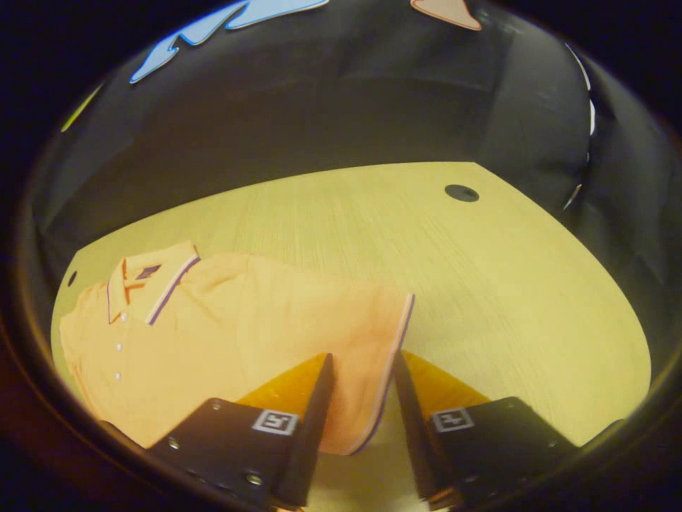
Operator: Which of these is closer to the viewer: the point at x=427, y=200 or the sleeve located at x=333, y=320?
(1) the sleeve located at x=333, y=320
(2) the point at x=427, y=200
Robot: (1) the sleeve located at x=333, y=320
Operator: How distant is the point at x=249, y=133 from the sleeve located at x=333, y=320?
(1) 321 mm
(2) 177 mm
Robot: (1) 321 mm
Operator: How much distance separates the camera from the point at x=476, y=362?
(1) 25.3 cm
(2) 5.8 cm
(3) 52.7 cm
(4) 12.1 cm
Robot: (4) 12.1 cm
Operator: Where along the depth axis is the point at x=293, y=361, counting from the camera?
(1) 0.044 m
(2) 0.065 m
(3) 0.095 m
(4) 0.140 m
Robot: (4) 0.140 m
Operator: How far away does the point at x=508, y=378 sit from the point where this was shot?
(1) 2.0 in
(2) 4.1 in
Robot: (2) 4.1 in
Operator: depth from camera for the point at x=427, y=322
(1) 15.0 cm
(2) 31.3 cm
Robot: (1) 15.0 cm
